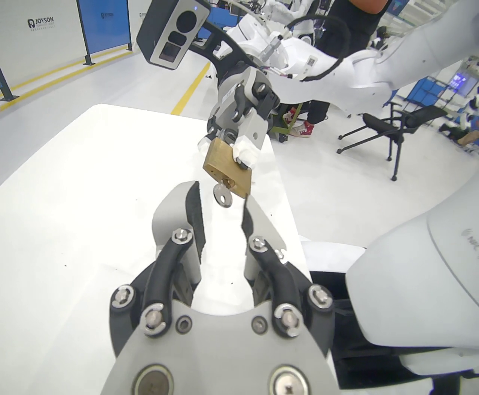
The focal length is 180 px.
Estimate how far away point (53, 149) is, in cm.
38.8
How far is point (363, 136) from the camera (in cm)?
237.6
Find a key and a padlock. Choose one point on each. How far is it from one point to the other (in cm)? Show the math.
Key: at (223, 197), depth ≈ 12.7 cm
Padlock: at (225, 167), depth ≈ 13.6 cm
Gap in the image plane ≈ 2.3 cm
Depth gap = 13.6 - 12.7 = 0.9 cm
Distance = sqrt(gap in the image plane^2 + depth gap^2) = sqrt(2.3^2 + 0.9^2) = 2.5 cm
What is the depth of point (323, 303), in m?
0.067
